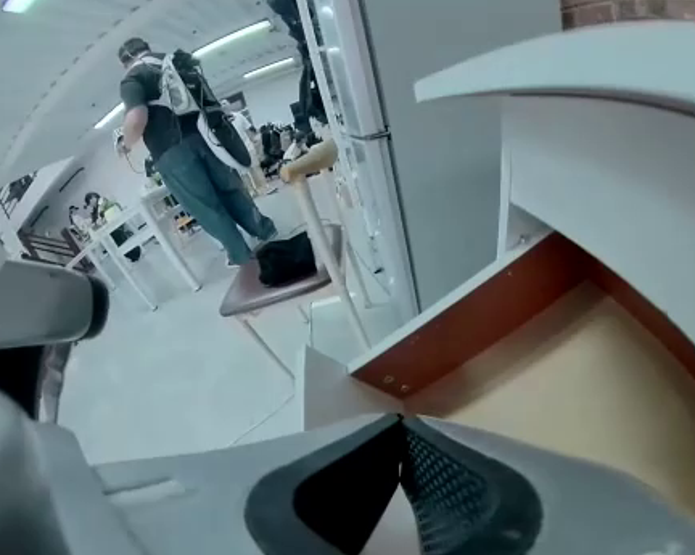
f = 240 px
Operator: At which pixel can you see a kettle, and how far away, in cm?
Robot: No kettle visible.
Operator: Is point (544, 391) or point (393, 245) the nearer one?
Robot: Point (544, 391).
